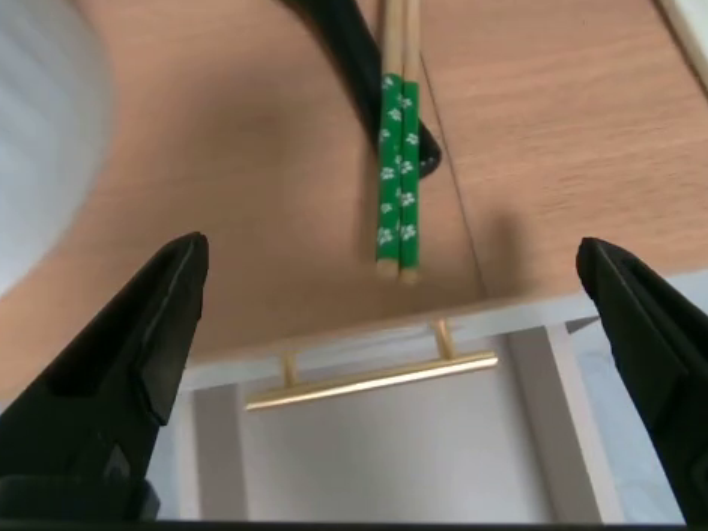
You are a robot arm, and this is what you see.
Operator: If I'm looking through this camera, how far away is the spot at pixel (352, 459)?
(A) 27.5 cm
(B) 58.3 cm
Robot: B
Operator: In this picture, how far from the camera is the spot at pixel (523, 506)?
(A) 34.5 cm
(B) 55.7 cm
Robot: B
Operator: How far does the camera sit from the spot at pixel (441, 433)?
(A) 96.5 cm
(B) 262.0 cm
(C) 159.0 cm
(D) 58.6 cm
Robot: D
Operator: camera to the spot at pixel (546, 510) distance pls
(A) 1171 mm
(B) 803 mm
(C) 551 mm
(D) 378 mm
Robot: C
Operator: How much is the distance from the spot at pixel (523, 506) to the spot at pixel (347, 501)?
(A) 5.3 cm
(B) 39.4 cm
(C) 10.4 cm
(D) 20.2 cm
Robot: D
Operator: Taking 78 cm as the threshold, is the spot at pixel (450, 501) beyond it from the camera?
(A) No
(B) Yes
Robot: A
